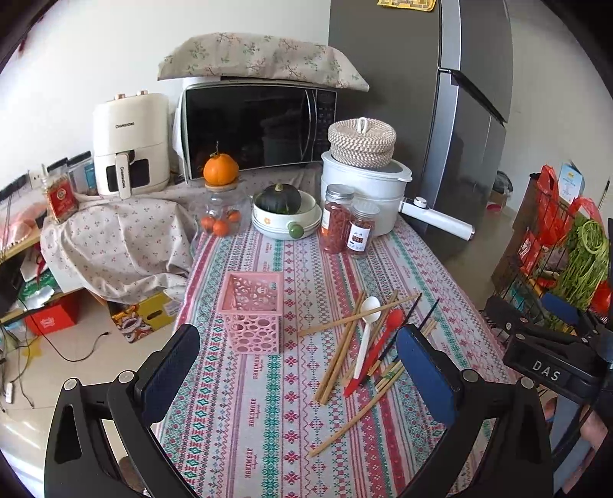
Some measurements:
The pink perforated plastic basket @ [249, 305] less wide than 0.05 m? No.
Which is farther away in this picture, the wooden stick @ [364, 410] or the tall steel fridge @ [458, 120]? The tall steel fridge.
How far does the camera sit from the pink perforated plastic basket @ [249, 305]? 0.348 m.
